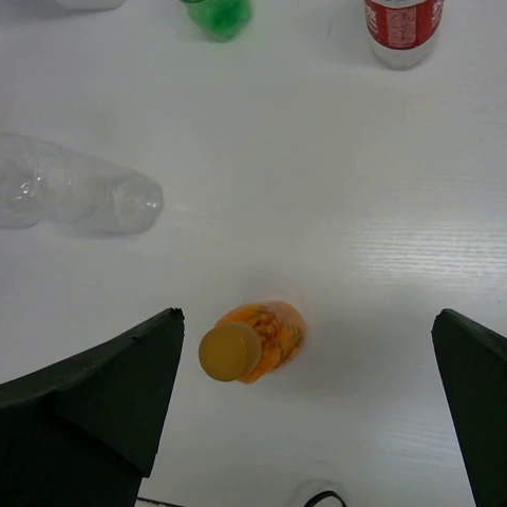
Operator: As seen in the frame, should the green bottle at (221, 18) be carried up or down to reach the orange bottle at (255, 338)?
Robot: down
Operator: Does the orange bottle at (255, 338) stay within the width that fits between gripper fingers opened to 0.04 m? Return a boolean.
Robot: false
